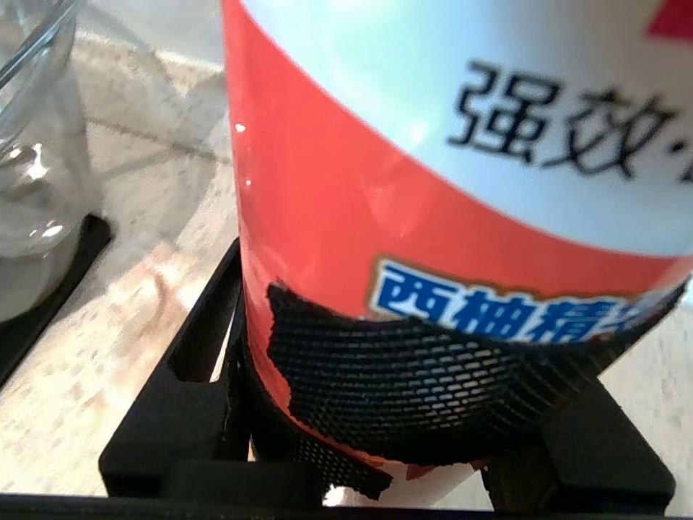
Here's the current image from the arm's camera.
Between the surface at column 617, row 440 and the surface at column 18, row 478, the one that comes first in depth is the surface at column 617, row 440.
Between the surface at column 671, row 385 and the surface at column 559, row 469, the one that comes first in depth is the surface at column 559, row 469.
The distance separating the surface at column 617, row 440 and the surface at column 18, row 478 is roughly 200 mm.
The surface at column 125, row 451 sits 71 mm from the camera.
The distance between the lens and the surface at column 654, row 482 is 76 mm.
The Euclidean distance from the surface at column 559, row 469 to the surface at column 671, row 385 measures 153 mm.
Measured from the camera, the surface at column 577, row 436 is 79 mm away.
